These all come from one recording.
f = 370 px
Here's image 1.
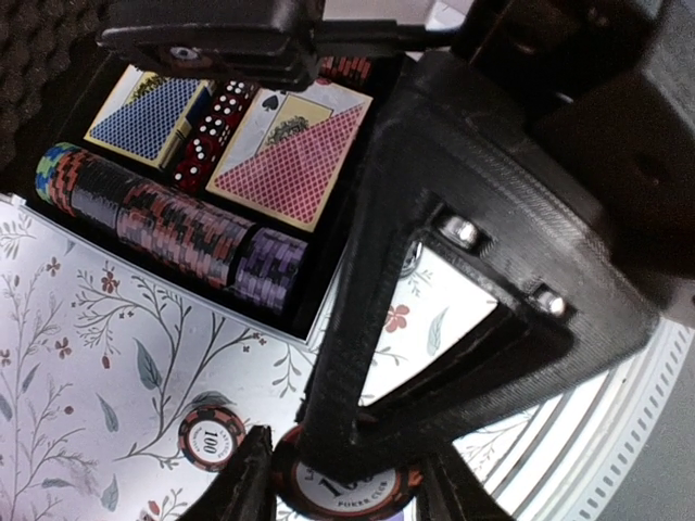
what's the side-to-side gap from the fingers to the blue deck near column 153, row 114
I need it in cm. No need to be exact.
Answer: 12 centimeters to the left
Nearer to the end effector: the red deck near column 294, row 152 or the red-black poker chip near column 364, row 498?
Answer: the red-black poker chip
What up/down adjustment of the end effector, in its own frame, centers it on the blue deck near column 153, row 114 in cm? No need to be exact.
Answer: 8 centimeters up
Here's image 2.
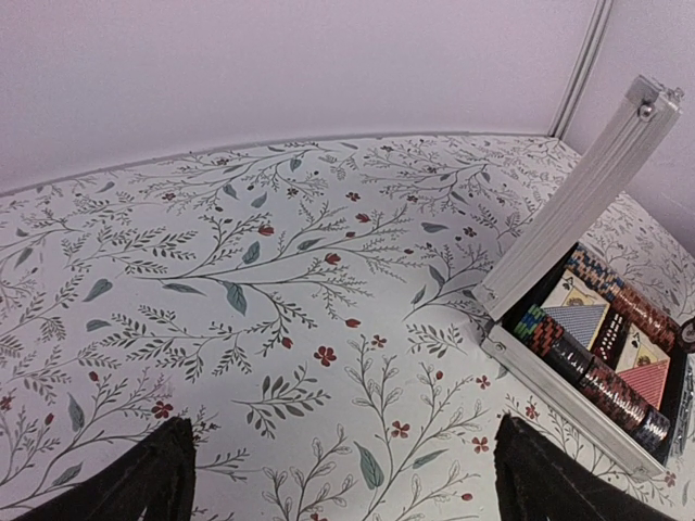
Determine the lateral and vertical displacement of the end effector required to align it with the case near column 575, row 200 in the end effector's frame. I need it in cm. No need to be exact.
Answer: 14 centimeters to the right, 4 centimeters up
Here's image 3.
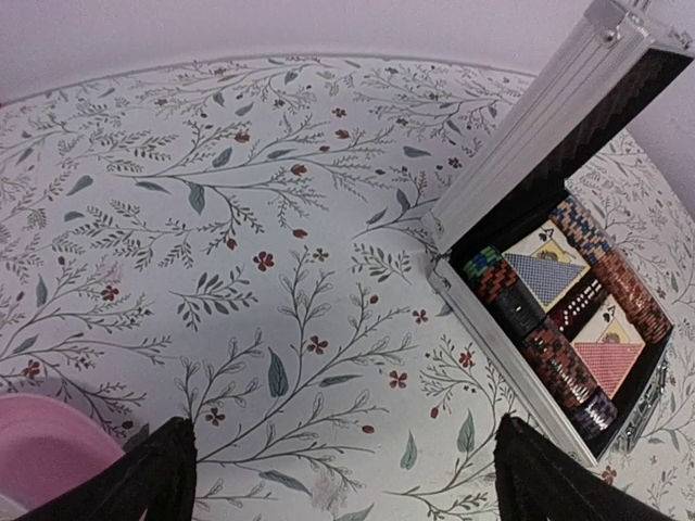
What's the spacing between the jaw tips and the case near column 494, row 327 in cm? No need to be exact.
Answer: 19 centimeters
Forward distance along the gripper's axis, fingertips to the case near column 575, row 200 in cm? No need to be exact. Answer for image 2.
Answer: 12 centimeters
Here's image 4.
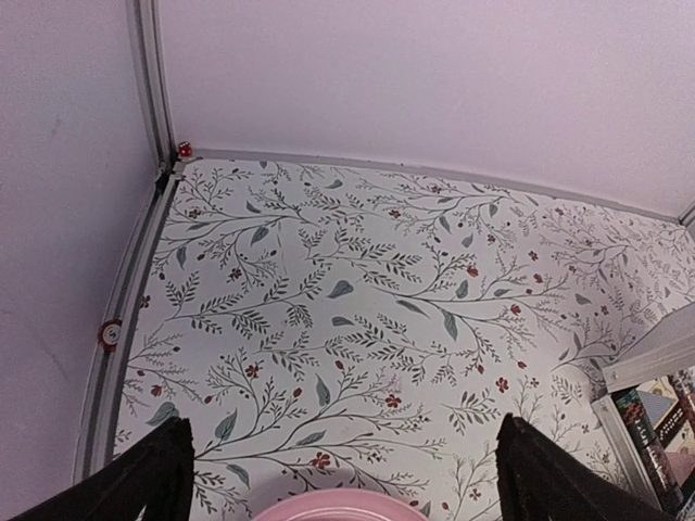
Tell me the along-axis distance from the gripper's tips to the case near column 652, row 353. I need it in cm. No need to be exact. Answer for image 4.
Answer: 15 centimeters
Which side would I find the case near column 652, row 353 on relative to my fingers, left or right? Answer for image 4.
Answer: right
